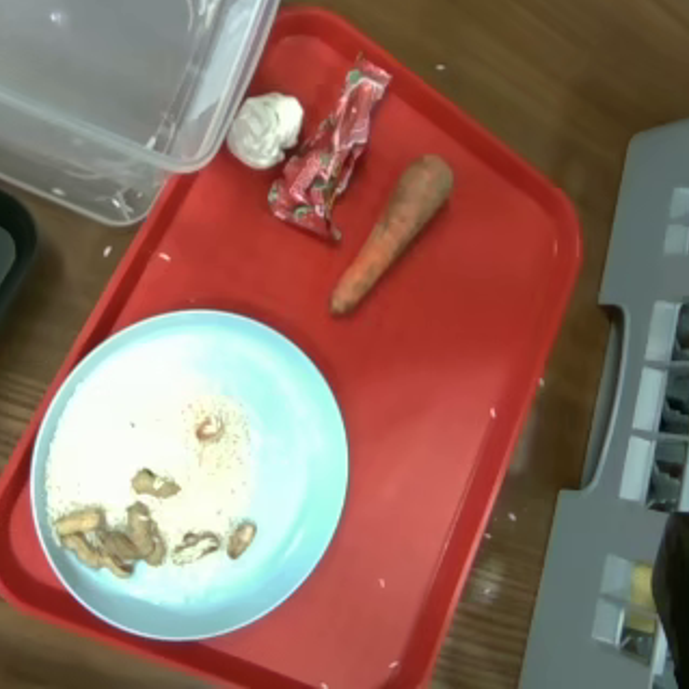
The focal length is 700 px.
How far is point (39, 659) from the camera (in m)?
0.37
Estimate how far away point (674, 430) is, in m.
0.48
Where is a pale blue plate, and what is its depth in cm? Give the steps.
Location: (193, 344)
Endpoints: (188, 312), (188, 638)
Span in the image = 638 - 312 = 326 px
Physical span ≈ 18.3 cm
Distance = focal length × physical span / span in the image = 700 × 18.3 / 326 = 39.3 cm
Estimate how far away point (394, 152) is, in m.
0.50
